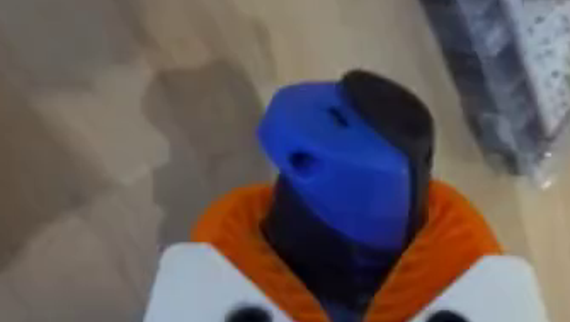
### Which is nearest the camera out of the spot at pixel column 341, row 121 and the spot at pixel column 19, row 142?
spot at pixel column 341, row 121

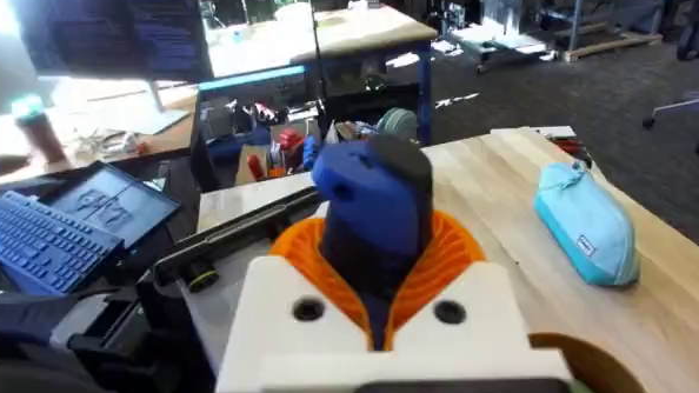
### Which is nearest the camera out of the spot at pixel column 128, row 295 and the spot at pixel column 658, row 98?
spot at pixel column 128, row 295

